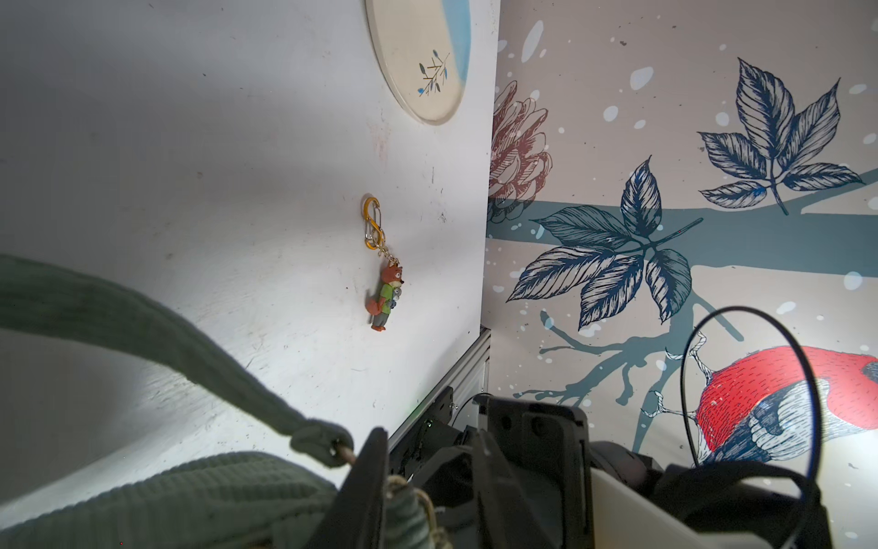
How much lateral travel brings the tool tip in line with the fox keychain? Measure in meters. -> left 0.061
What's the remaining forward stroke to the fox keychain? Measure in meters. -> 0.233
